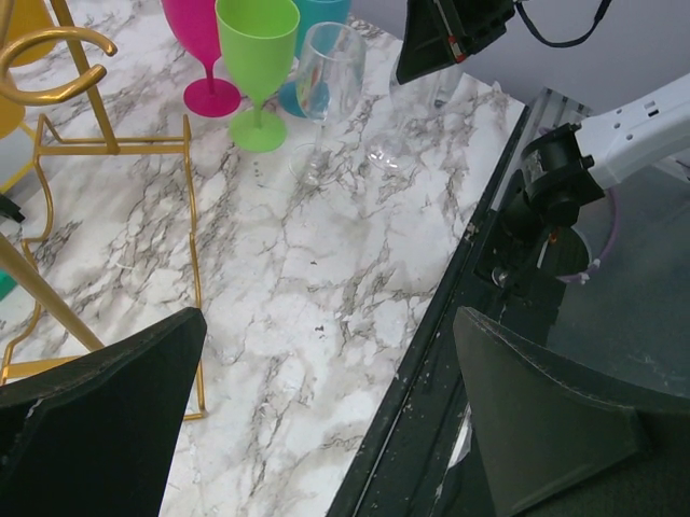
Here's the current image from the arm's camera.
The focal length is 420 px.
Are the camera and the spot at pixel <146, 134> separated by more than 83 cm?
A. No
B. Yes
A
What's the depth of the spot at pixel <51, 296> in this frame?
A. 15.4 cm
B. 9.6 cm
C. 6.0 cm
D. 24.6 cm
D
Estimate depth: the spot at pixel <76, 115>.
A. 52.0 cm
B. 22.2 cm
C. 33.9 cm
A
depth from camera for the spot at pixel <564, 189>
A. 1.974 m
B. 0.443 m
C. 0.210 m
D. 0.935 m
B
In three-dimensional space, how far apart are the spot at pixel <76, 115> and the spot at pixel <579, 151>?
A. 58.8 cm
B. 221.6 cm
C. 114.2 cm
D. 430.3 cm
A
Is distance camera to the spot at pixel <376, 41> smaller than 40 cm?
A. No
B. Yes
A
